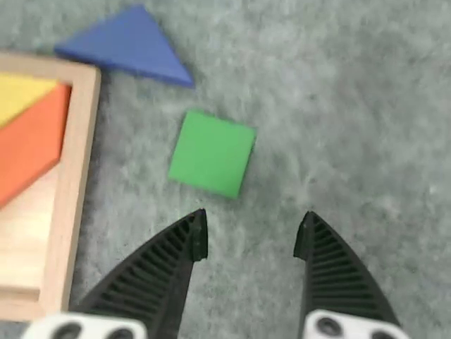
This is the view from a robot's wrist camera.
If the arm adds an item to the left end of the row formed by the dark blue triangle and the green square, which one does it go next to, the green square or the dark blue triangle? the dark blue triangle
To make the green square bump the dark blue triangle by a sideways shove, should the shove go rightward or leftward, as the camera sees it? leftward
